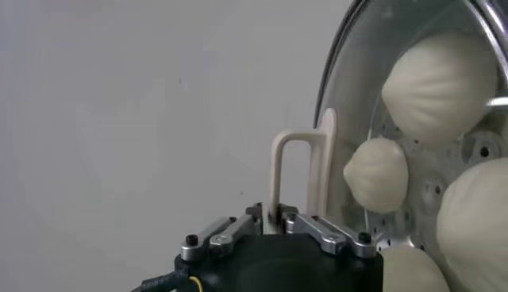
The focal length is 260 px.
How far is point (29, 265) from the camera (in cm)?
55.1
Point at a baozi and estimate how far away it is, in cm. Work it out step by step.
Pixel: (376, 174)
Opposite edges: (362, 143), (395, 209)
Apparent size = sqrt((395 - 362)**2 + (209 - 143)**2) = 74 px
Real size ~ 7.3 cm
Distance from the camera = focal length * real size / apparent size = 260 * 7.3 / 74 = 25.6 cm
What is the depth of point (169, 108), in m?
0.532
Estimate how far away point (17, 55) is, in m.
0.513
